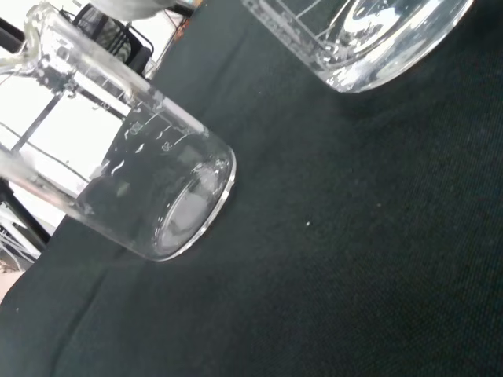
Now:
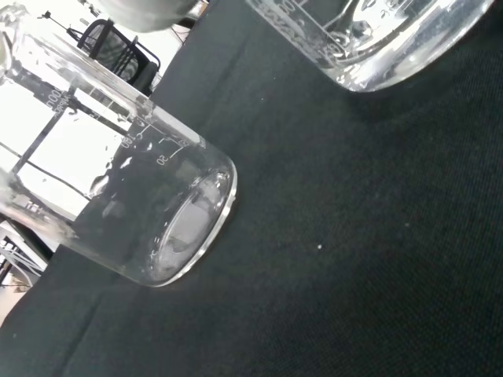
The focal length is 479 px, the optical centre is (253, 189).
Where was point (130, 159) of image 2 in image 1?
[142, 145]
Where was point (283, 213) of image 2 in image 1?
[276, 196]
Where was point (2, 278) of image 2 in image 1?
out of view
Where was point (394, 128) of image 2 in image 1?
[374, 125]
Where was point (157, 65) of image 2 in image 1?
[150, 50]
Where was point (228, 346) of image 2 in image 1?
[227, 307]
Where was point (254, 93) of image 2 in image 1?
[251, 87]
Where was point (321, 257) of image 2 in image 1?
[308, 232]
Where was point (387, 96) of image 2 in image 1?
[370, 96]
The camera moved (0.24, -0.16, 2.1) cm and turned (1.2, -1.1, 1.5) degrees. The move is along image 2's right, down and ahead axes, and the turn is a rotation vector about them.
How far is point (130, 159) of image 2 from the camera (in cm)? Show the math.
Match in image 1: (142, 145)
Lens distortion: small
With the camera's turn undone = (142, 145) rotated by (-1.2, 1.1, -1.5) degrees = (151, 158)
Parallax in x = 151 − 130 = 21 px
Pixels from centre = 151 − 253 = -102 px
Depth = (focal length × move right − pixels from centre × move ahead) / parallax = (479 × 0.24 − (-102) × 2.1) / 21 = (114.96 − (-214.2)) / 21 = 329.16 / 21 = 15.7 cm
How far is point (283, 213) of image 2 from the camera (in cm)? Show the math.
Match in image 1: (276, 196)
Lens distortion: small
With the camera's turn undone = (276, 196) rotated by (-1.2, 1.1, -1.5) degrees = (286, 205)
Parallax in y = 205 − 213 = -8 px, too small to triangulate
Depth by eye ≈ 14.5 cm
